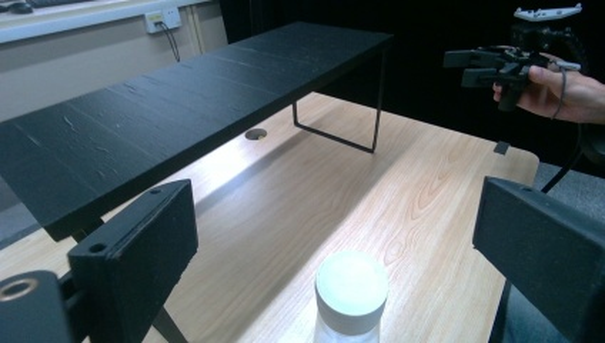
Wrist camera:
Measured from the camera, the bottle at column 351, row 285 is 22.9 cm away.
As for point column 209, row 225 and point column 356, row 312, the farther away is point column 209, row 225.
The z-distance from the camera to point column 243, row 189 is 51.8 cm.
